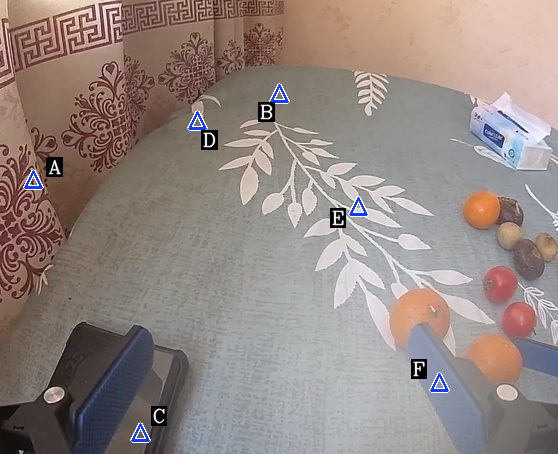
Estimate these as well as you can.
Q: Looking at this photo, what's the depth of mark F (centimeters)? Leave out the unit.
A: 8.0
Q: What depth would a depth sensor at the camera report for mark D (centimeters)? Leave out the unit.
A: 38.5
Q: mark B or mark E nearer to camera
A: mark E
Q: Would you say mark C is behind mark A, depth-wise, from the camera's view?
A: No.
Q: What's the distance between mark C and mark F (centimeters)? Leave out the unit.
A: 13.3
